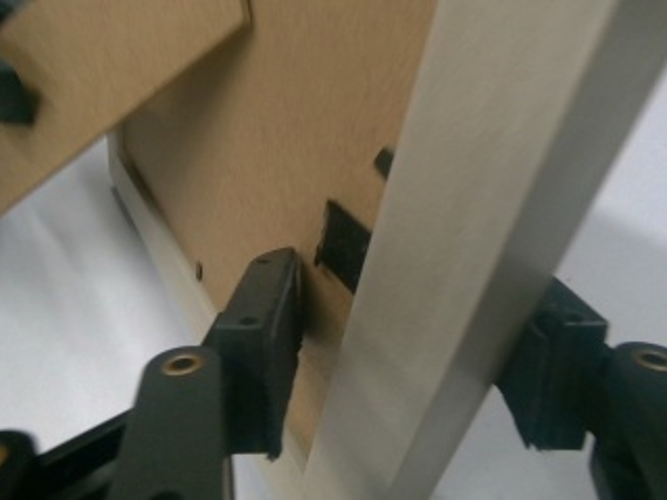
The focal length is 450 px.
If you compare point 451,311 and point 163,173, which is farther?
point 163,173

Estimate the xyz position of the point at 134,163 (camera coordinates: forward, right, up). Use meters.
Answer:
(0.234, -0.101, 0.044)

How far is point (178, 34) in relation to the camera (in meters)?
0.120

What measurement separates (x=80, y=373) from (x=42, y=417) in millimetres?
19

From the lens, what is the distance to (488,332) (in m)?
0.064

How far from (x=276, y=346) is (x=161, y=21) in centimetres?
9.9

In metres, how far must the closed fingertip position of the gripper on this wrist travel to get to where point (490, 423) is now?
0.068

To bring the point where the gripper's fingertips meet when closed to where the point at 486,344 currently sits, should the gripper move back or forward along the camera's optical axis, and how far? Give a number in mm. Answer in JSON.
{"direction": "back", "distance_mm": 46}

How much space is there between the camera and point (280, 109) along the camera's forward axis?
3.91 inches

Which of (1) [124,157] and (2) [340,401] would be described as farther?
(1) [124,157]

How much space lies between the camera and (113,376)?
17.6 cm

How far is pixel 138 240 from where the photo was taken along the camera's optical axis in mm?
232

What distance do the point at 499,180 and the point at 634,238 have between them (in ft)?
0.567

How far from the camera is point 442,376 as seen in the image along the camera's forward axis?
0.063m

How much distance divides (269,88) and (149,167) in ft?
0.446

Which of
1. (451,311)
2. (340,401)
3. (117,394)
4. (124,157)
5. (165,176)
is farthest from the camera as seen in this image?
(124,157)

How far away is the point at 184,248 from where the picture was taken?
0.638 ft

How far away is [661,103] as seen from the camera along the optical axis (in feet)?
0.834

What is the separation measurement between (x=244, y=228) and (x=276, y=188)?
29 millimetres

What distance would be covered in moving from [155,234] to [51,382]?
0.072 meters

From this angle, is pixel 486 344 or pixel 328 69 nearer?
pixel 486 344

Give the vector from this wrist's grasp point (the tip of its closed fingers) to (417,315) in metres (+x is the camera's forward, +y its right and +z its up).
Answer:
(-0.048, -0.001, -0.003)

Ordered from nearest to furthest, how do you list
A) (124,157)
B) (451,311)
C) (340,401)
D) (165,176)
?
(451,311)
(340,401)
(165,176)
(124,157)

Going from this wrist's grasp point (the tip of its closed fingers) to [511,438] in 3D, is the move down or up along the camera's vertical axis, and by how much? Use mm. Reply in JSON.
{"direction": "down", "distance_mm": 52}

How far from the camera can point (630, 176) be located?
21.4cm

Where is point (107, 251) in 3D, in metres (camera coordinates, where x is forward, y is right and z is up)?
(0.230, -0.113, 0.000)

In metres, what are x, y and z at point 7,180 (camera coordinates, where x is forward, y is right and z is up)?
(0.187, -0.132, 0.028)
